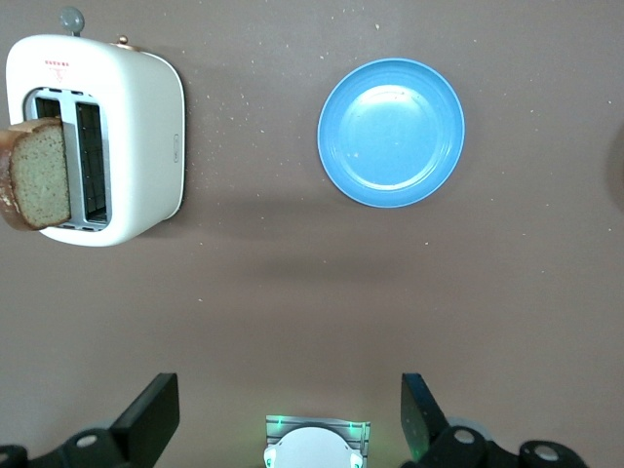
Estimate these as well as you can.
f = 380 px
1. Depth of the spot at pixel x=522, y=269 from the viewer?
about 59.3 cm
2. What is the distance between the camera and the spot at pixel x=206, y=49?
about 51.0 cm
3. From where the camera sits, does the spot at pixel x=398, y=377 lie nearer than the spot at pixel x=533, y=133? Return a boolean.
false
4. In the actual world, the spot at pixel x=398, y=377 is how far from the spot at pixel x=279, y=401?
about 22.1 cm
